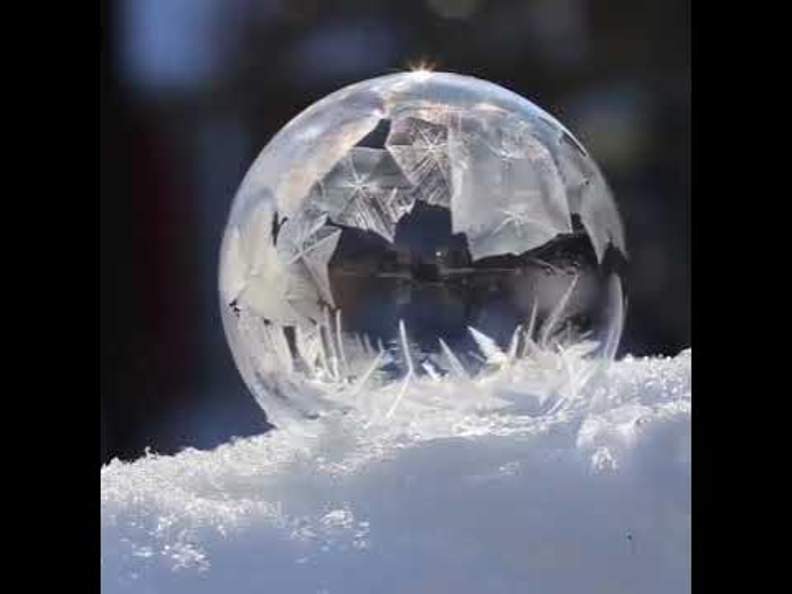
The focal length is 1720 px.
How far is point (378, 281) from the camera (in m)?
0.248
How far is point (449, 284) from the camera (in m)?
0.248
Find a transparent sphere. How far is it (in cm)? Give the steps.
Pixel: (418, 246)
Opposite edges: (220, 289), (612, 203)
Span in pixels = sqrt((612 - 220)^2 + (289 - 203)^2) = 401 px
True span: about 5.9 cm
Distance from the camera = focal length * true span / span in pixels = 1720 * 5.9 / 401 = 25.3 cm
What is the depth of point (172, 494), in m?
0.250
